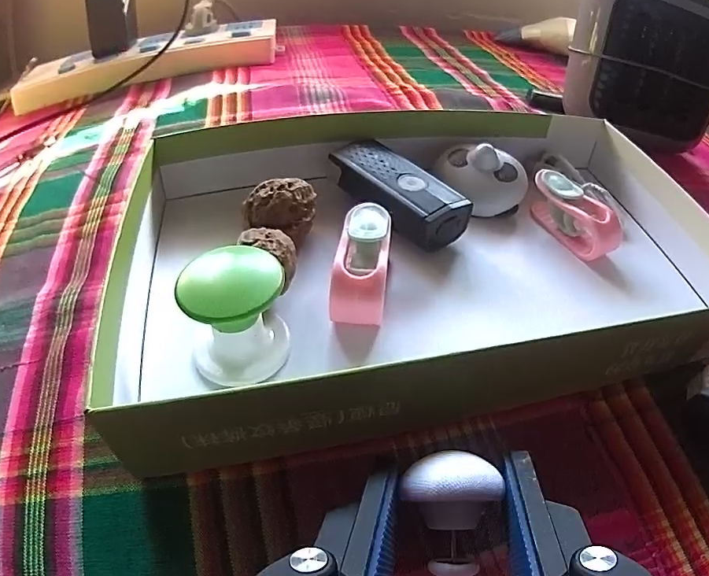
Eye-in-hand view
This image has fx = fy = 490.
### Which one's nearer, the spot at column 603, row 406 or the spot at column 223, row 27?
the spot at column 603, row 406

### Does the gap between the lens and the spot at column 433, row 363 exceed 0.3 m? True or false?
false

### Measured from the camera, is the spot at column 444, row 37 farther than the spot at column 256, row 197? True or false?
true

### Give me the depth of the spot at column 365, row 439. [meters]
0.135 m

